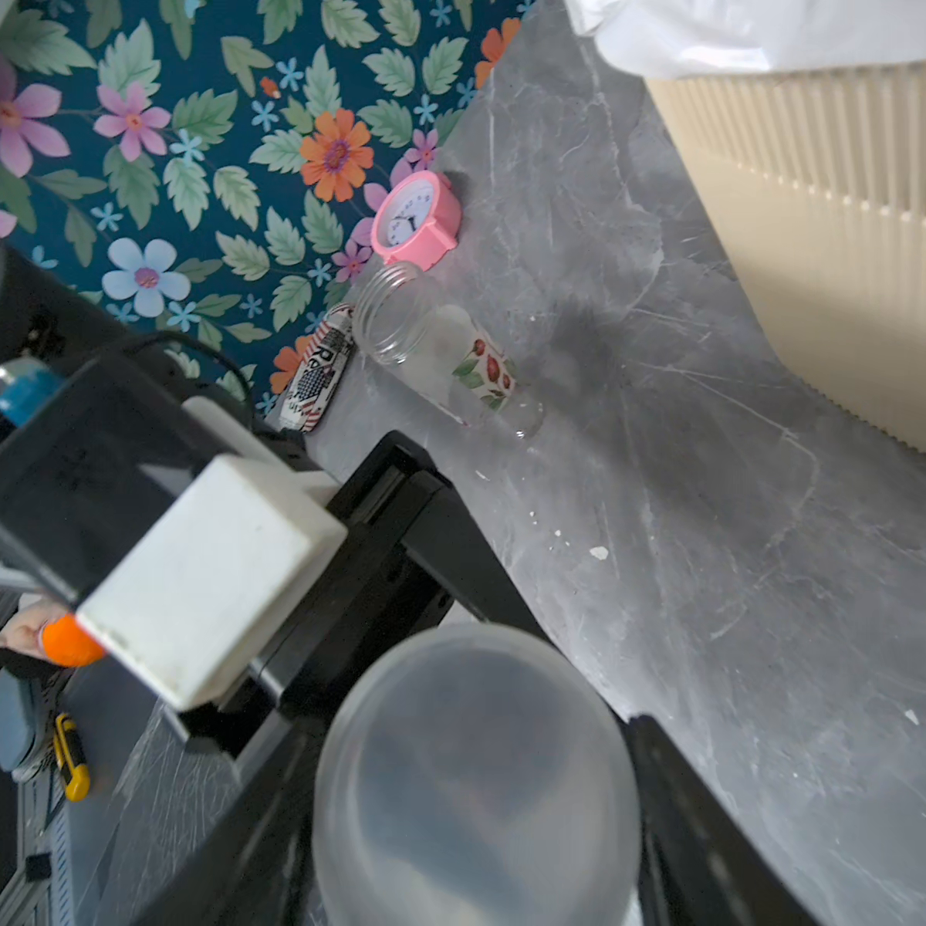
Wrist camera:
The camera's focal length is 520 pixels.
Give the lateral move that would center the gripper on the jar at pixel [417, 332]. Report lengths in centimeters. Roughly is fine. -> For the jar at pixel [417, 332]: 3cm left.
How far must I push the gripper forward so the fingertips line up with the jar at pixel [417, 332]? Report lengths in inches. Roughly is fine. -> Something like 10in.
